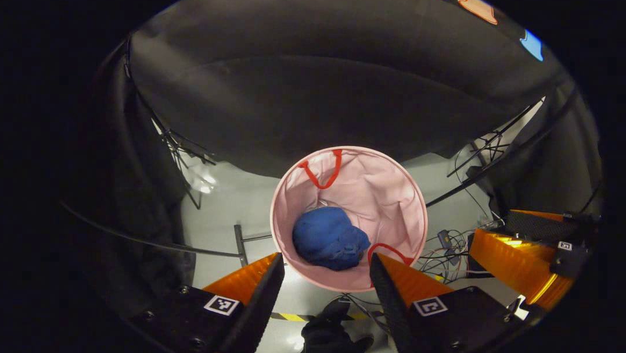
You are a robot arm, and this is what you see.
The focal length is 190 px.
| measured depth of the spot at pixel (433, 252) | 34.1 inches |
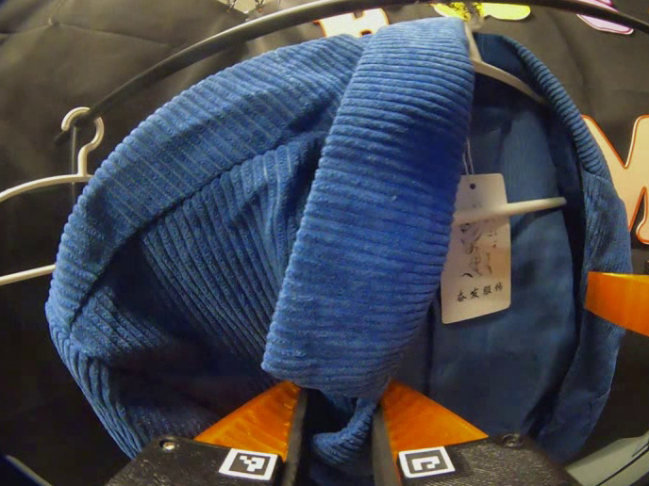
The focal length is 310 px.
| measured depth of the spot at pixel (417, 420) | 3.4 inches |
